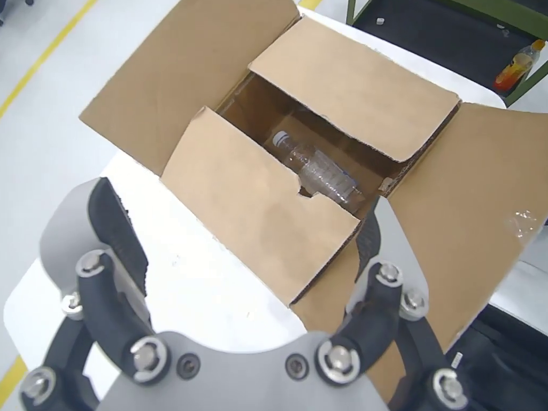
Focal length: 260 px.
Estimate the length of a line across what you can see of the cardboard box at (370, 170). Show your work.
True size ≈ 41.6 cm
Edge pixels: (161, 22), (509, 269)
Size in the image = √((509 - 161)² + (269 - 22)²) = 427 px
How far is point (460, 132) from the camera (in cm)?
25.0
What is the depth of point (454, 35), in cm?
94.7
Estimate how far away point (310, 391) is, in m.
0.054
